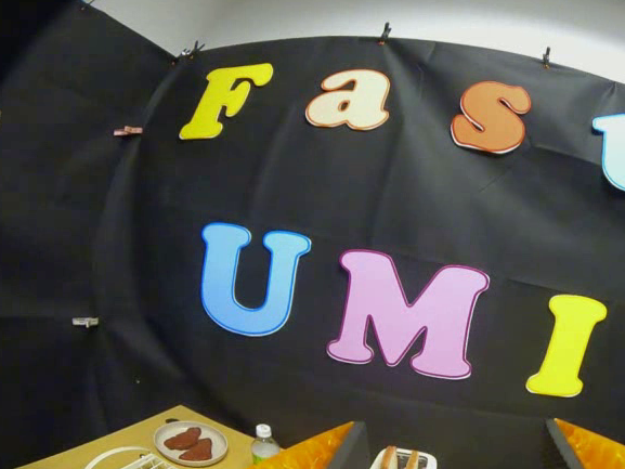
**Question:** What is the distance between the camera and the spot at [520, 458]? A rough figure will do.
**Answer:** 614 millimetres

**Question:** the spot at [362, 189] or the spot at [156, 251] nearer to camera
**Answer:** the spot at [362, 189]

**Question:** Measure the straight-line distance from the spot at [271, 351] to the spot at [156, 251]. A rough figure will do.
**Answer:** 516 millimetres

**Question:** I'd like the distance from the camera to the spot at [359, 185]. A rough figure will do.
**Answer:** 855 millimetres

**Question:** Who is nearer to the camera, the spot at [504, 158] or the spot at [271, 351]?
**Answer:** the spot at [504, 158]

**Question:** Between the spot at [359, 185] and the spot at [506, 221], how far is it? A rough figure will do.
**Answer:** 364 millimetres

